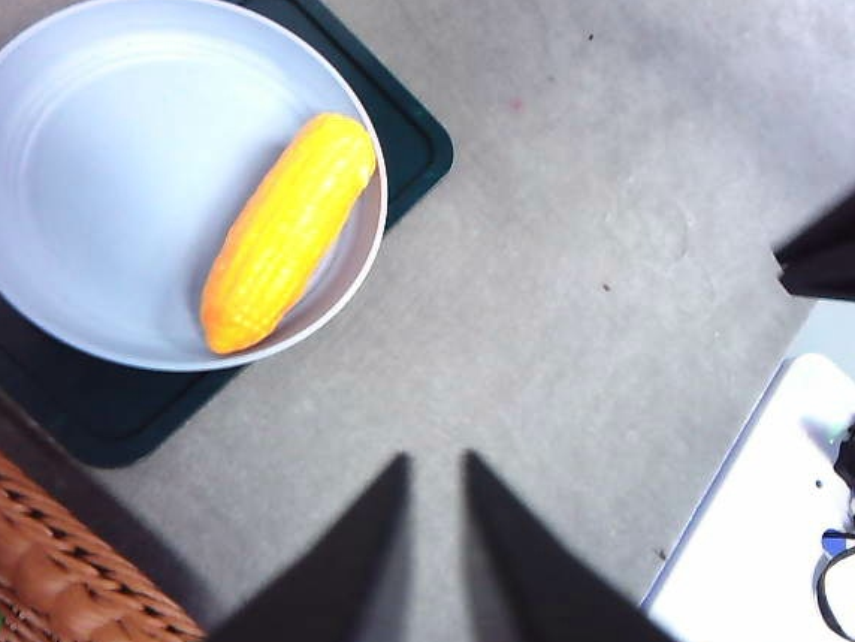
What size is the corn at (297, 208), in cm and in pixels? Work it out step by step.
Real size ≈ 13.4 cm
Endpoints: (213, 348), (352, 119)
Size in the image = √((352 - 213)² + (348 - 119)²) = 268 px
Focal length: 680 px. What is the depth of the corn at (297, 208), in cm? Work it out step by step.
Distance = focal length × real size / size in the image = 680 × 13.4 / 268 = 34.0 cm
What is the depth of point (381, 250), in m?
0.393
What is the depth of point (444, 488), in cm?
37.0
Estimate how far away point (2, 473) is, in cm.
25.5
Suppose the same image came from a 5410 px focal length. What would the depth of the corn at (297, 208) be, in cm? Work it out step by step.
Distance = focal length × real size / size in the image = 5410 × 13.4 / 268 = 270.5 cm
